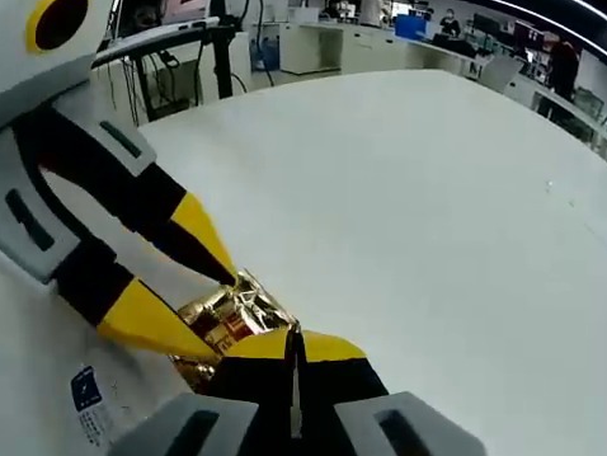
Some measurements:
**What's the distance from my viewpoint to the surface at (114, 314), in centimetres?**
about 7.0 cm

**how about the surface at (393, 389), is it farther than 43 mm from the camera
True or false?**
true

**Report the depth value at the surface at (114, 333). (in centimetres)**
about 6.9 cm

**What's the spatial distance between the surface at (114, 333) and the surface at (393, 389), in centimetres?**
about 11.9 cm

